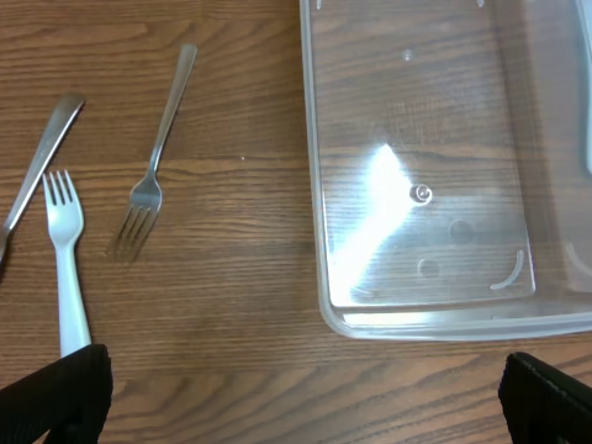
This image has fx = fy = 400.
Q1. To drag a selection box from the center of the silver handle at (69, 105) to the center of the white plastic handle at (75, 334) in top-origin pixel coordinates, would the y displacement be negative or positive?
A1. positive

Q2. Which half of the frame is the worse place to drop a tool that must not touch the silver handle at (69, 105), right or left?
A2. left

